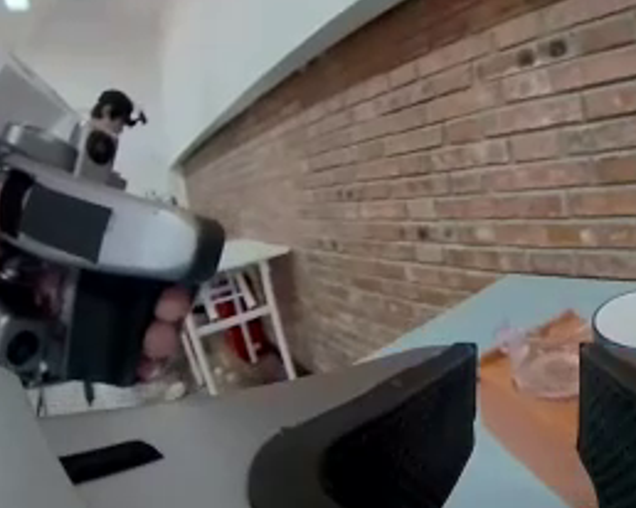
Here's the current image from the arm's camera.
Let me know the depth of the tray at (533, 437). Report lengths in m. Approx. 0.256 meters.
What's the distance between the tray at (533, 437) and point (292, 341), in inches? Approx. 80.6 inches.
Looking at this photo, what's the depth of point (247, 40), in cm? Approx. 144.8 centimeters.
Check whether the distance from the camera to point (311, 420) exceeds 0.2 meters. No.
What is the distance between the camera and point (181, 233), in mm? Approx. 147 millimeters.
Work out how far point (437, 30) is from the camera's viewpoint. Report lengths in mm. Approx. 731 millimeters.
